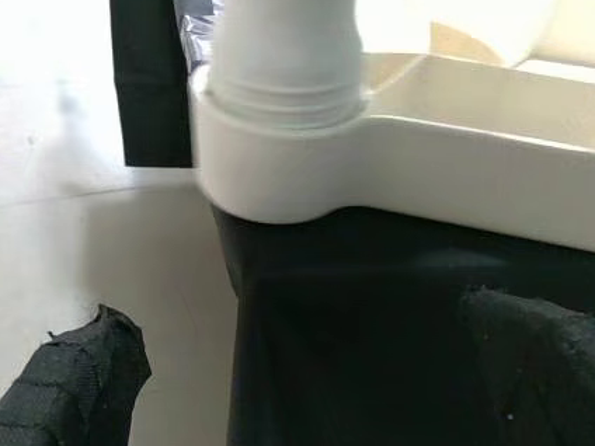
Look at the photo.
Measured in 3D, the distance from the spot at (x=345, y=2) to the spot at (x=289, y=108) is 33 millimeters.
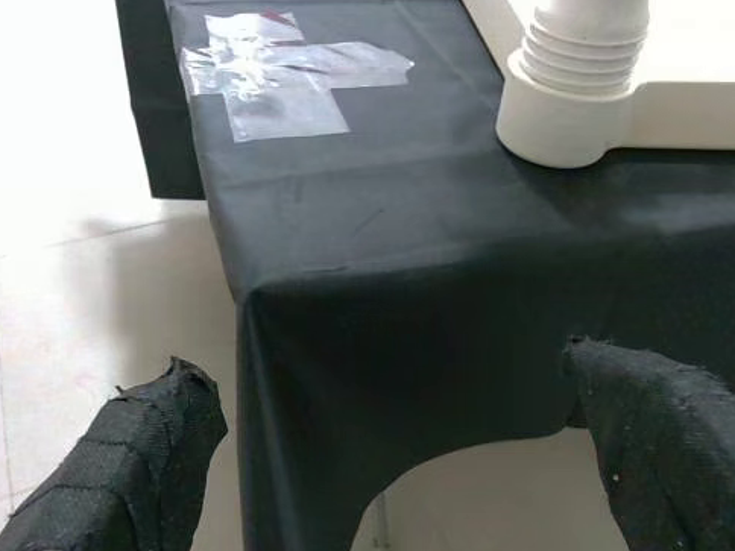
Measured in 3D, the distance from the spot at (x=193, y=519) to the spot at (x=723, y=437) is 72 millimeters.
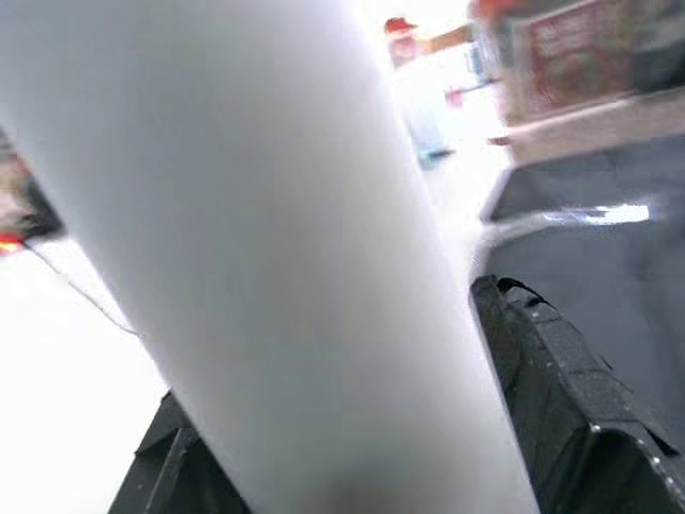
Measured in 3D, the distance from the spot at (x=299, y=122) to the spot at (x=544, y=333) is 51 millimeters.
